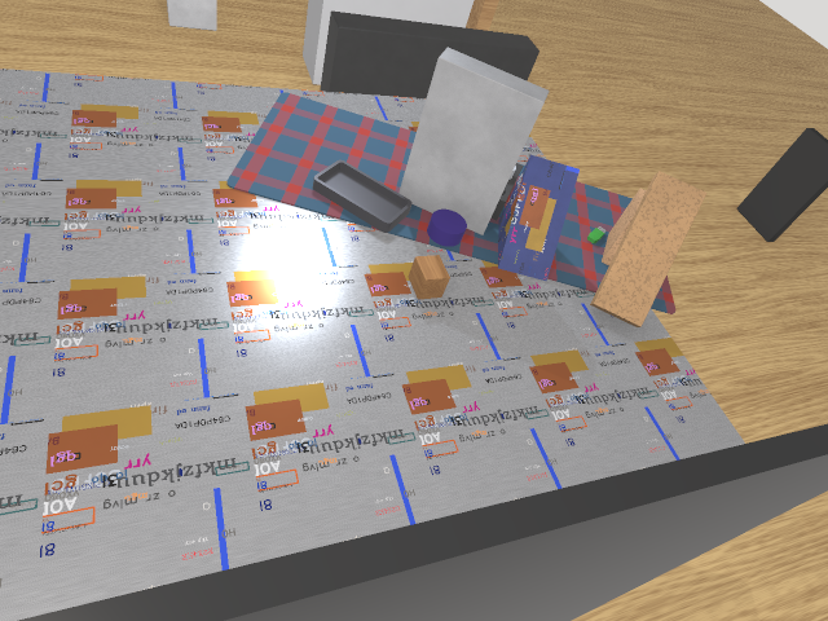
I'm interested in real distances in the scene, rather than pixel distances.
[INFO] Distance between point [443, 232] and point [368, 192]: 12.3 cm
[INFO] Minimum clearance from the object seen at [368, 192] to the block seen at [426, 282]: 7.6 cm
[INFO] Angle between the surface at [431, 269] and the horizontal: 0 degrees
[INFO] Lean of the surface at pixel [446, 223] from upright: 90 degrees
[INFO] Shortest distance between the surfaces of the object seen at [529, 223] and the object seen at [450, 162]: 1.5 cm
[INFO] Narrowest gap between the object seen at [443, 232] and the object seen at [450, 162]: 0.6 cm
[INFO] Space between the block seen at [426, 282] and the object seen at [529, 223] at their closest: 9.6 cm
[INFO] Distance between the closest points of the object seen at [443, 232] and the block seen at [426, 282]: 5.7 cm
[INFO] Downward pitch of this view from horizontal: 47 degrees
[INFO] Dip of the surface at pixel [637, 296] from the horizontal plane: 42 degrees
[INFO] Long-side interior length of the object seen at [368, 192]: 11.3 cm
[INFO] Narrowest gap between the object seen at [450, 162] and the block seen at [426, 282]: 11.1 cm
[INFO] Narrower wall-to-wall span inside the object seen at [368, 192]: 5.5 cm
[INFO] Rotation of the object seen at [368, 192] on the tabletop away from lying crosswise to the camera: 31 degrees
